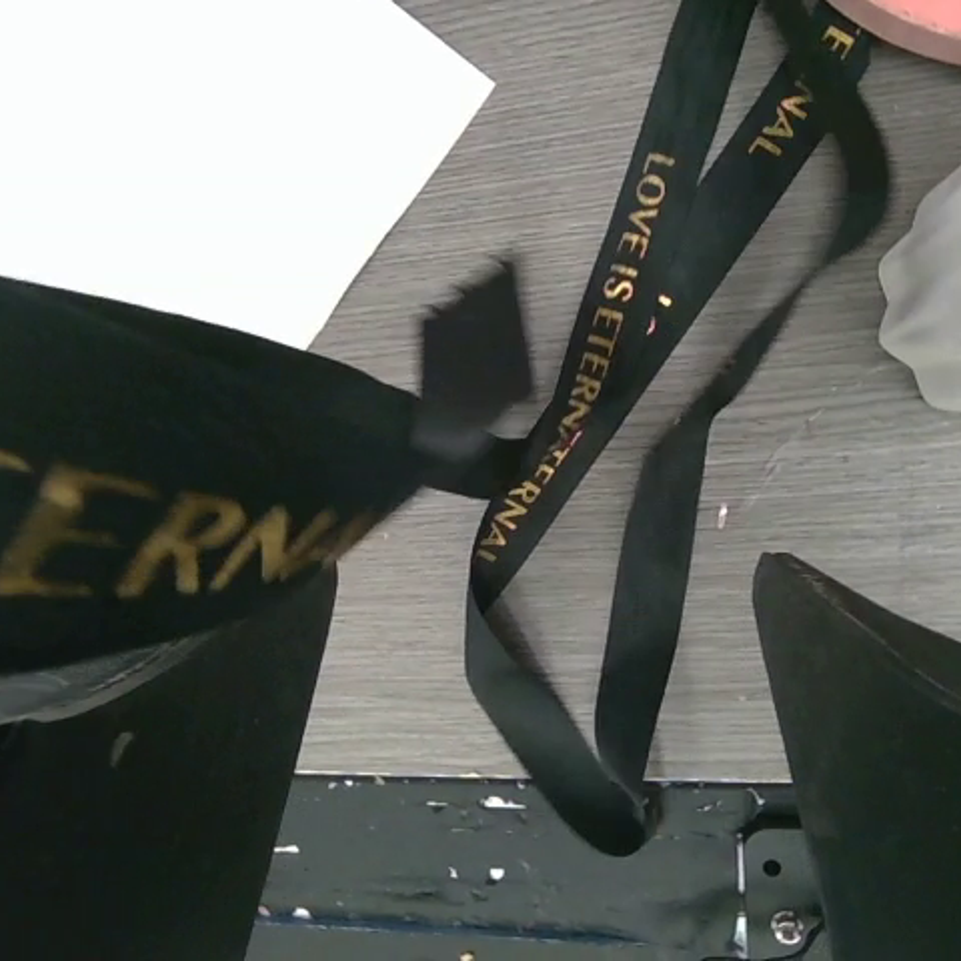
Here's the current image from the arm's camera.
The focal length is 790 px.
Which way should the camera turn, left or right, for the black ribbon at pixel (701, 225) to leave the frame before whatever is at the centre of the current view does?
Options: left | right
left

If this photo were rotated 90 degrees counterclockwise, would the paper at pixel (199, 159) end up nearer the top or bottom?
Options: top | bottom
bottom

